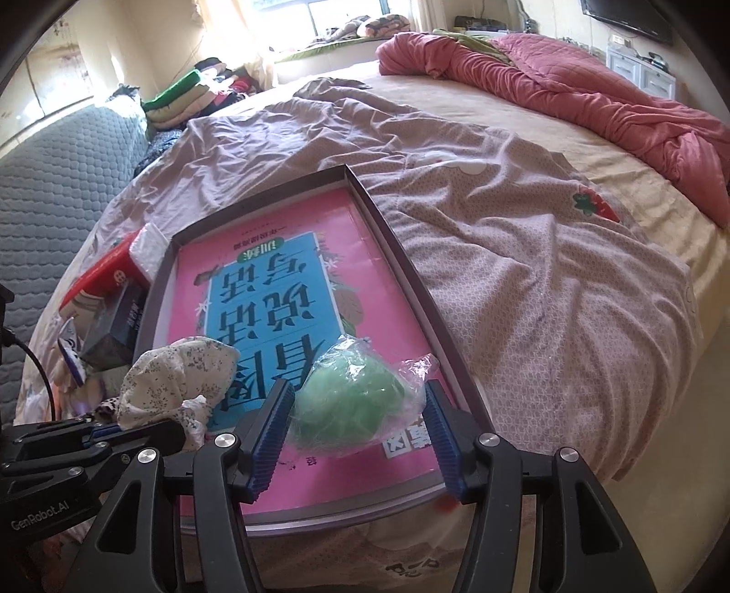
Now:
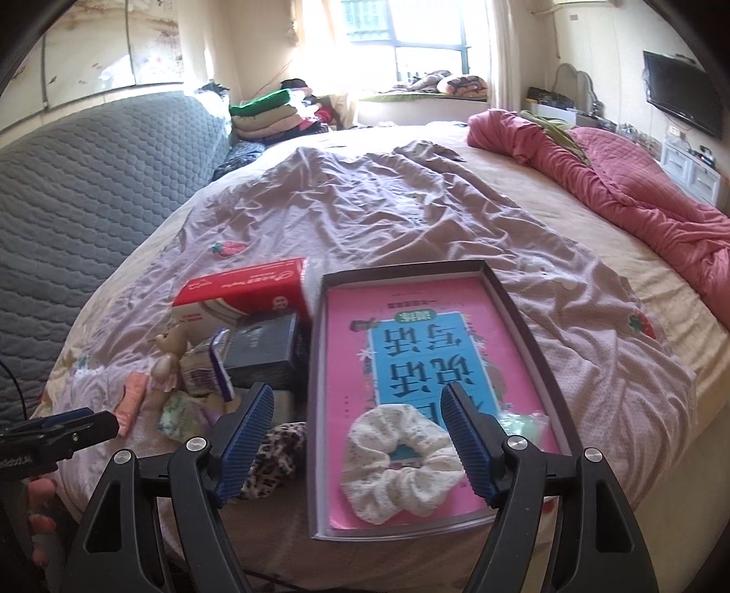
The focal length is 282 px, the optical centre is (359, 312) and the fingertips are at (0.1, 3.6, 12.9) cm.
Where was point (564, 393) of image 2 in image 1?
[456, 310]
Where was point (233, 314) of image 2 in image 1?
[95, 302]
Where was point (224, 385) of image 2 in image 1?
[76, 372]
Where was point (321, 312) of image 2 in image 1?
[168, 274]
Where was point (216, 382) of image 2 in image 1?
[70, 370]
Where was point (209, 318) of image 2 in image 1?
[83, 312]
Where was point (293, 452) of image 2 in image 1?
[107, 428]
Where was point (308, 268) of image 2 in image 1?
[146, 233]
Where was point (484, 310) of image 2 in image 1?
[345, 221]
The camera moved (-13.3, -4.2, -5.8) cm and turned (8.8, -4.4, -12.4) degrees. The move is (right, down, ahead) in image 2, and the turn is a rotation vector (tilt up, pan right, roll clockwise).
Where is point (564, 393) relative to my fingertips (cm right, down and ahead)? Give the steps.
In image 1: (456, 310)
Lens distortion: too large to triangulate
Depth ~ 21.6 cm
Right of the camera ~ 20.2 cm
Down from the camera ~ 8.0 cm
Offset = (right, down, depth) - fingertips = (20.2, 8.0, 21.6) - (0.1, 3.6, 12.9) = (20.1, 4.4, 8.7) cm
Would closing now pinch that exact spot? no
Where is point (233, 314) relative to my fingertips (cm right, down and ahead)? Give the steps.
In image 1: (95, 302)
Lens distortion: too large to triangulate
Depth ~ 29.5 cm
Right of the camera ~ -14.2 cm
Down from the camera ~ 0.3 cm
Offset = (right, down, depth) - fingertips = (-14.2, 0.3, 29.5) - (0.1, 3.6, 12.9) = (-14.3, -3.3, 16.6) cm
Would closing now pinch that exact spot? no
